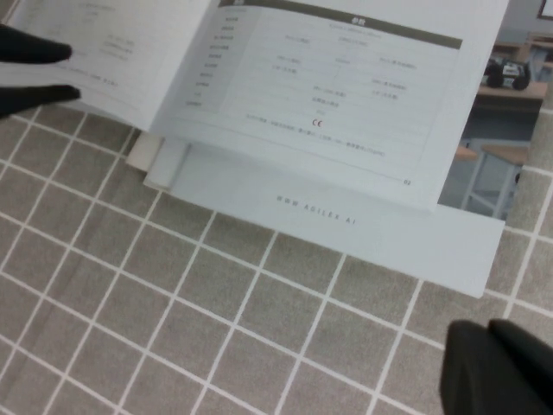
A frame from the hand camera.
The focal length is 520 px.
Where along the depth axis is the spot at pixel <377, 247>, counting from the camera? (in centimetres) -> 31.9 cm.
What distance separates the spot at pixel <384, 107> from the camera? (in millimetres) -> 342 mm.
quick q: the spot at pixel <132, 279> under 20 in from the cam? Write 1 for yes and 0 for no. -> 1
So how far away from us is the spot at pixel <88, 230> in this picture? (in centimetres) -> 39.0 cm.
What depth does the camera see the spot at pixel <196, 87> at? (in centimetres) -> 38.4 cm.
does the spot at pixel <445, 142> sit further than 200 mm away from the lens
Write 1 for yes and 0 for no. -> 1
